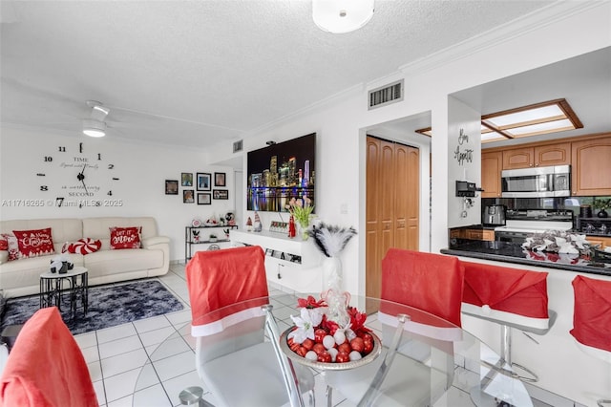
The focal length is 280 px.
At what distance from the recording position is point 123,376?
7.09 ft

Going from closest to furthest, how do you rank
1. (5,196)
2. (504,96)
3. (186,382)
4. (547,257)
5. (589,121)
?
(186,382)
(547,257)
(504,96)
(589,121)
(5,196)

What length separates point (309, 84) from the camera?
292 cm

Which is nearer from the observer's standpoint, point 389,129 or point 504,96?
point 504,96

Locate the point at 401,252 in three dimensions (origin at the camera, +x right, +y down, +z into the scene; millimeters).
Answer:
(652, 334, 1910)

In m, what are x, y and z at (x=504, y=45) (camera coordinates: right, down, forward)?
(1.43, -1.13, 2.01)

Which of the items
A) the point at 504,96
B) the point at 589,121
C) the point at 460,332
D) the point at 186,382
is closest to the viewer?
the point at 186,382

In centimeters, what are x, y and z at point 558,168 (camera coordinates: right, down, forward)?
(368, -51, 410)

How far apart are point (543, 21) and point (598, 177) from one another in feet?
10.6

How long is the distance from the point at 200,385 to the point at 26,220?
508 cm

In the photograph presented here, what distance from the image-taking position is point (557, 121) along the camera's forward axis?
3.33 m

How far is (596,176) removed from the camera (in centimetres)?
381

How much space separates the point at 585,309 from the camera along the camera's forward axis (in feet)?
4.35

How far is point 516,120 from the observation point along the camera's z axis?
3.24 m

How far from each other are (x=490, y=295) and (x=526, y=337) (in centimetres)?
61

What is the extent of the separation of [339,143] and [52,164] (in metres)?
4.94

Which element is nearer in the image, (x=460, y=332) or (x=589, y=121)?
(x=460, y=332)

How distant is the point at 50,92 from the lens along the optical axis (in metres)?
3.11

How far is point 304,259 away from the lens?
11.0 feet

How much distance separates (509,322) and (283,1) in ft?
7.73

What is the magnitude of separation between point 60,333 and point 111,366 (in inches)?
78.4

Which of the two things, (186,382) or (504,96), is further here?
(504,96)

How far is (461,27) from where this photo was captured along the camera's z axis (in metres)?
1.97
